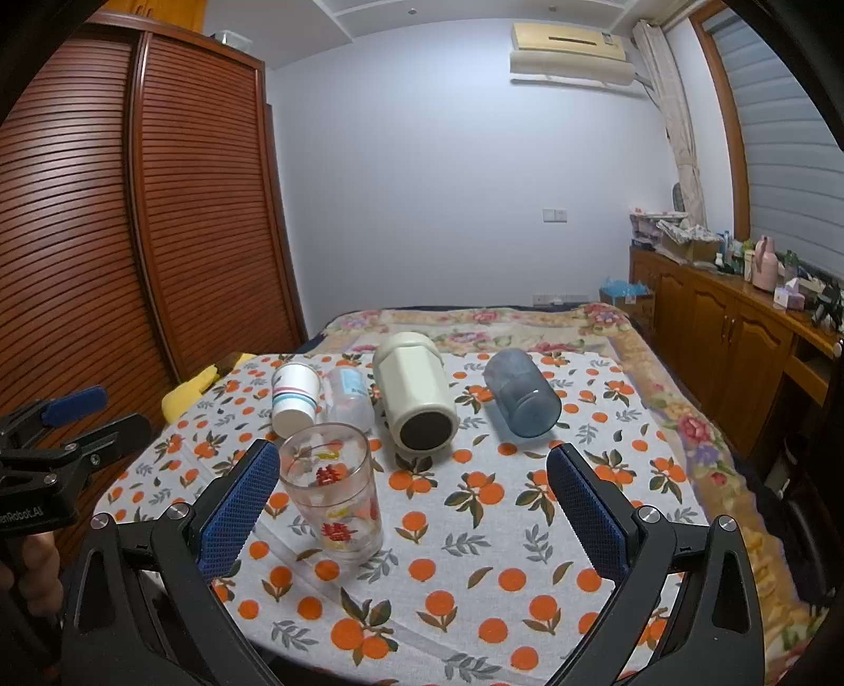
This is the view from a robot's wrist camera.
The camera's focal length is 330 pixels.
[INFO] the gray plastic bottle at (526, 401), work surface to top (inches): 2.5
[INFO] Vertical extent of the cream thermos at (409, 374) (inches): 3.4
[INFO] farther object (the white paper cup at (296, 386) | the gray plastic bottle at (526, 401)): white paper cup
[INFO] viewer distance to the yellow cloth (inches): 23.1
